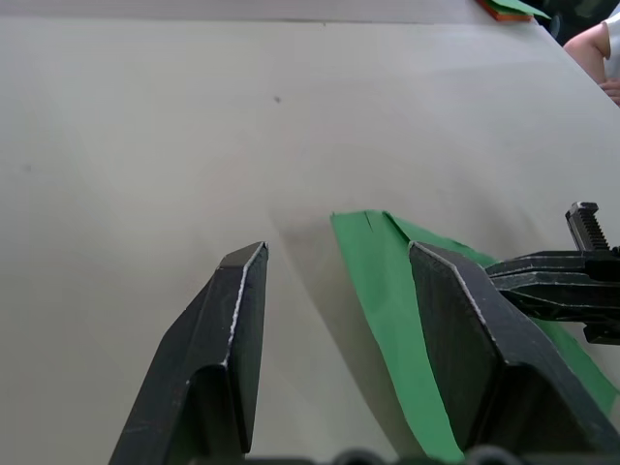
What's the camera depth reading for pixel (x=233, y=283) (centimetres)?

About 7.3cm.

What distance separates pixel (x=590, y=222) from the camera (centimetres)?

About 22.5cm.

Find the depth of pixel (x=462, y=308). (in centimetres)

About 6.8cm.

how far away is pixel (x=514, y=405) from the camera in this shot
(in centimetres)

About 6.0cm.

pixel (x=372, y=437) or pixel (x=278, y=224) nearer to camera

Pixel (x=372, y=437).

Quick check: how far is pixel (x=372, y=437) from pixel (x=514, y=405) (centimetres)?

About 10.3cm.

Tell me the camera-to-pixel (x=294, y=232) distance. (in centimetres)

About 18.2cm.

